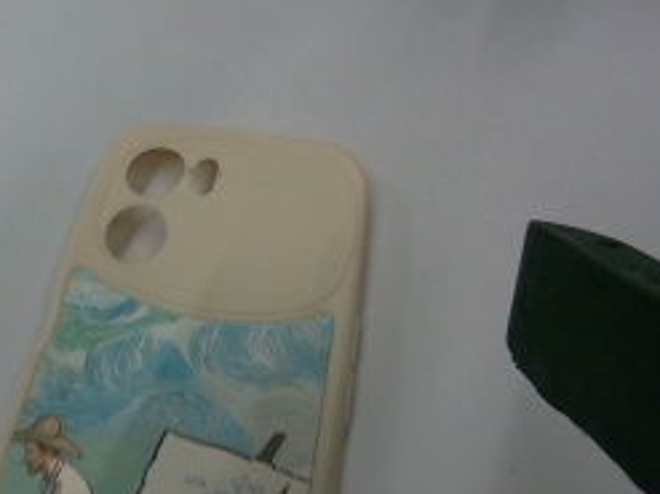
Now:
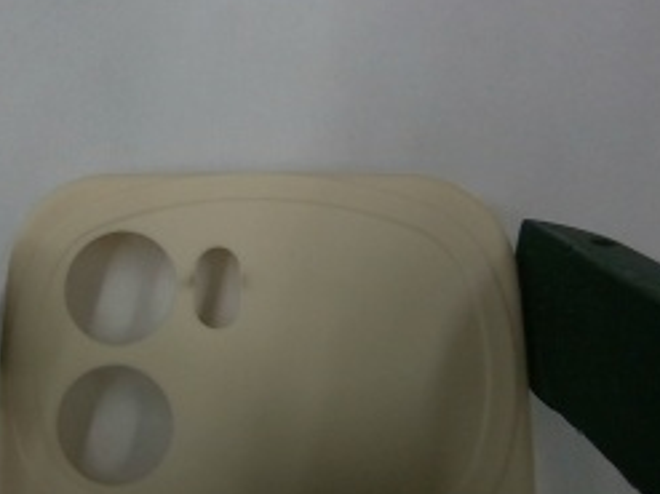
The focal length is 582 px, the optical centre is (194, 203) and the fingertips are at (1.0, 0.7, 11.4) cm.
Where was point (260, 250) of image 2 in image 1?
[233, 163]
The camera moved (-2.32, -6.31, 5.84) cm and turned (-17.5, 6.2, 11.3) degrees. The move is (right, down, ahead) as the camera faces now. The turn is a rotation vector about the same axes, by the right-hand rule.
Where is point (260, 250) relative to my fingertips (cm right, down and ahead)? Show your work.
Match in image 1: (233, 163)
Lens distortion: small
Corrected for the turn = (233, 163) rotated by (17.5, -6.2, -11.3) degrees = (143, -25)
Parallax in y = -25 − 250 = -275 px
Pixels from centre = -25 − 203 = -228 px
Depth = (focal length × move down − pixels from centre × move ahead) ÷ parallax = (582 × (-6.31) − (-228) × 5.84) ÷ (-275) = (-3672.42 − (-1331.52)) ÷ (-275) = -2340.9 ÷ (-275) = 8.5 cm
Right of the camera = (x − centre x) × depth ÷ focal length = (260 − 194) × 8.5 ÷ 582 = 1.0 cm
Down from the camera = (y − centre y) × depth ÷ focal length = (250 − 203) × 8.5 ÷ 582 = 0.7 cm
Offset = (right, down, depth) − fingertips = (1.0, 0.7, 8.5) − (1.0, 0.7, 11.4) = (0.0, 0.0, -2.9) cm
If I closed now, would that point be between the fingertips? maybe
